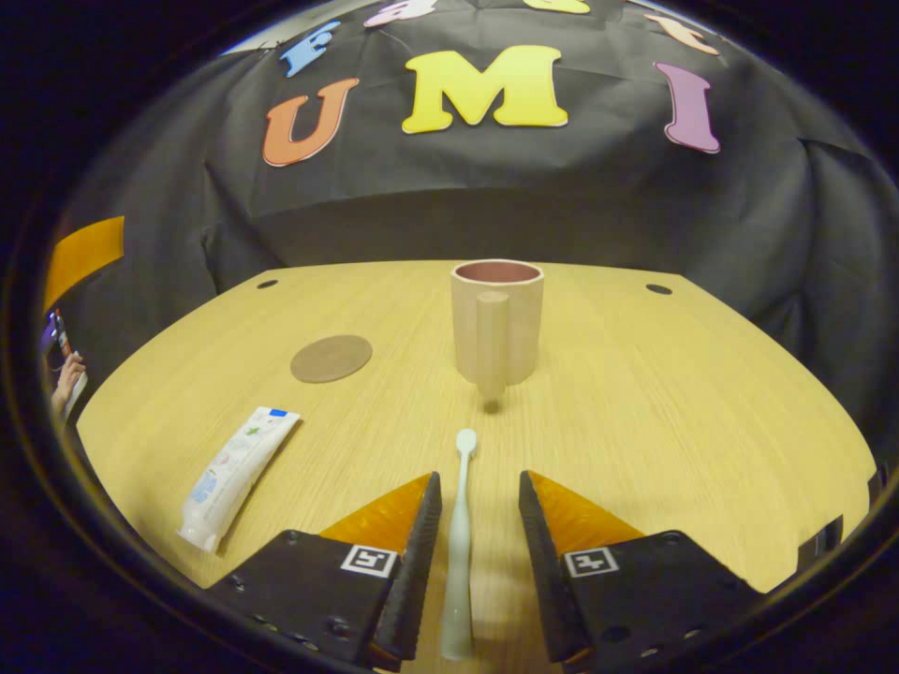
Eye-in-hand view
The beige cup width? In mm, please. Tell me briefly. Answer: Around 71 mm, I'd say.
